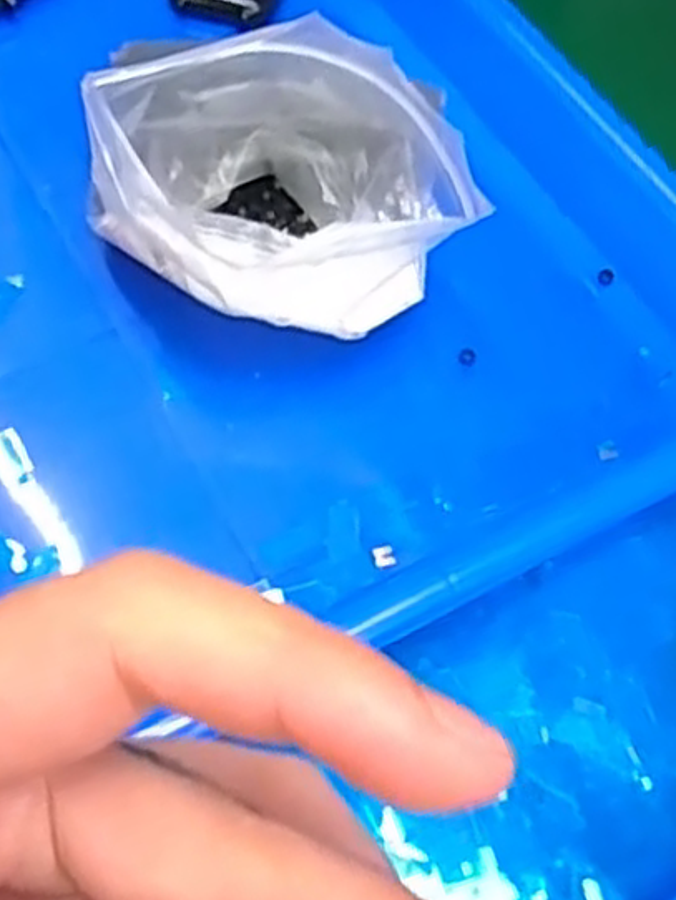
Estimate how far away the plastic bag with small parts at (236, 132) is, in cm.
30.0
